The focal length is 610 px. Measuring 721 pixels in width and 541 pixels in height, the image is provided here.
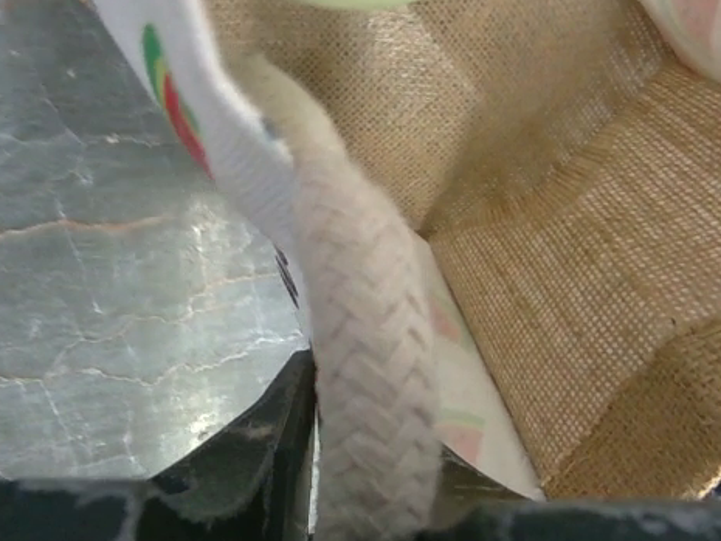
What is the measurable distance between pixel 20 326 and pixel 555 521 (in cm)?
20.3

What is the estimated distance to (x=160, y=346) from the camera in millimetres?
224

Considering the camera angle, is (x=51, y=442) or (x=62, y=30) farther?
(x=51, y=442)

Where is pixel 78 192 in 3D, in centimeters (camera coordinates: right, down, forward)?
(-8.8, -2.4, 18.6)

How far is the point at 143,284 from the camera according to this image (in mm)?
210

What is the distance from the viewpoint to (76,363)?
0.691 ft

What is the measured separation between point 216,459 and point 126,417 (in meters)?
0.165

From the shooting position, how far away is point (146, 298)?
0.212 metres

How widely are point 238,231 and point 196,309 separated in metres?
0.034

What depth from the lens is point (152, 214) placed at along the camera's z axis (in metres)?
0.200

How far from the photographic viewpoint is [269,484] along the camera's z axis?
7.6 centimetres

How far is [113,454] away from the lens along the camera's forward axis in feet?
0.772

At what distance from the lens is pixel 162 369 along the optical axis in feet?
0.750

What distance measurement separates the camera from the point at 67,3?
0.163 meters

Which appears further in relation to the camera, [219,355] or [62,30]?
[219,355]

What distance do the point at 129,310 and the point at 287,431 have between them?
13.4cm

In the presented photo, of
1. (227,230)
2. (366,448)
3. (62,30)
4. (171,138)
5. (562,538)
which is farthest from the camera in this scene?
(227,230)

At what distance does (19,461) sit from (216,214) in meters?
0.118

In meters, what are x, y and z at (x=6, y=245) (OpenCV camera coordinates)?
(-0.109, -0.008, 0.182)

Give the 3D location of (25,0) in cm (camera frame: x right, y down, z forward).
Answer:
(-8.9, -7.2, 15.8)

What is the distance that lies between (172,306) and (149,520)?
0.629 feet

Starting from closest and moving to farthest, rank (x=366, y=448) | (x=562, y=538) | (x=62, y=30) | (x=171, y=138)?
(x=562, y=538), (x=366, y=448), (x=62, y=30), (x=171, y=138)
